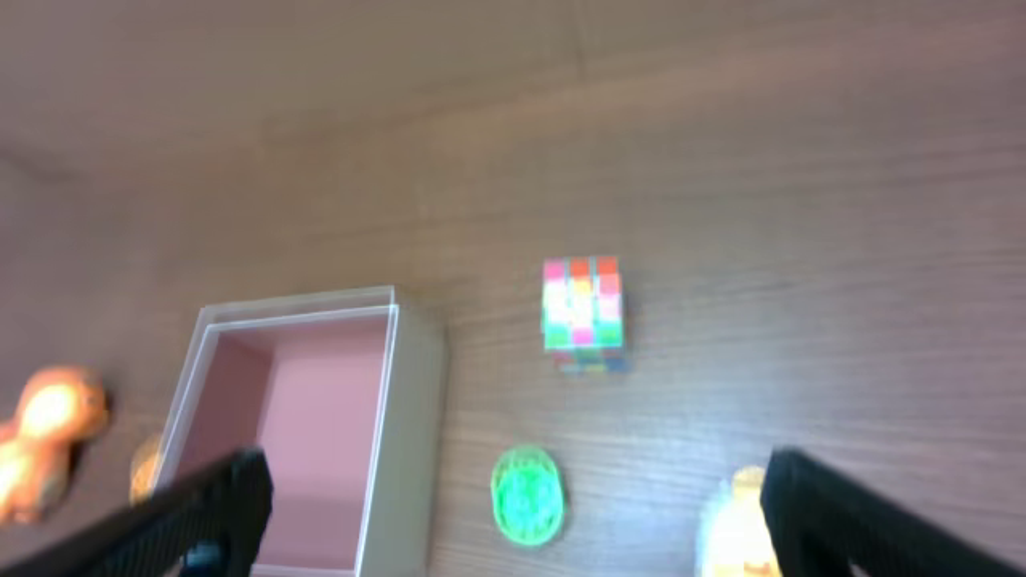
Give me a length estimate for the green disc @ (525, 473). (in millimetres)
71 mm
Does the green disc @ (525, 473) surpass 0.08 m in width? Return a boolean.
False
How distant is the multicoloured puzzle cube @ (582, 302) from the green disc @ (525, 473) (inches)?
5.1 in
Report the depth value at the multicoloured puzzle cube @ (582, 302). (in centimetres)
37.6 cm
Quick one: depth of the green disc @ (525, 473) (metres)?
0.372 m
